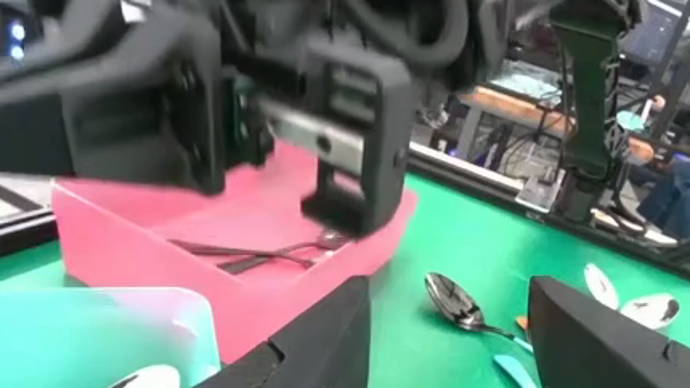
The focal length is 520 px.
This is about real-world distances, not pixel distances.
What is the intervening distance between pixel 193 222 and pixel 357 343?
1.353ft

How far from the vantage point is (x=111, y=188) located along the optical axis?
0.398 m

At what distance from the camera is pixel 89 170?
159 millimetres

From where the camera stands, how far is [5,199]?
1.934 meters

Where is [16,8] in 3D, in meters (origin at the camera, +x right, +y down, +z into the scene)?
(-1.593, -0.905, 2.737)

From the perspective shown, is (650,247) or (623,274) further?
(650,247)

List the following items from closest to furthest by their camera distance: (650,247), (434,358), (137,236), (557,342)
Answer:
(557,342), (137,236), (434,358), (650,247)

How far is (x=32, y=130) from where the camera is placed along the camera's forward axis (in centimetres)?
14.7

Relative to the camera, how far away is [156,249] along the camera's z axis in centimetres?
31.7

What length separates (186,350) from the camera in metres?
0.273

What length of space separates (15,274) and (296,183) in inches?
10.02

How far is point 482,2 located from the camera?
26.0 cm

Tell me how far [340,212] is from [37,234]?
313mm

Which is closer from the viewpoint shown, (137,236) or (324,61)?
(324,61)

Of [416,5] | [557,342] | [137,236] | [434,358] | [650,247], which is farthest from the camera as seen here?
[650,247]

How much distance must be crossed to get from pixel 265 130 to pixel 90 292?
0.138m

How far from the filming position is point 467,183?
75.1 centimetres

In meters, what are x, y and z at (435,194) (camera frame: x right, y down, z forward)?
(0.126, 0.001, 0.709)

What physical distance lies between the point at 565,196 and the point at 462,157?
4.776 feet

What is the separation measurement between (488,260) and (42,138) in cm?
47.9

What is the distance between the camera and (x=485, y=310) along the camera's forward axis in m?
0.457

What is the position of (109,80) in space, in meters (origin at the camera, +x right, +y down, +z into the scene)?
(-0.066, -0.032, 0.156)
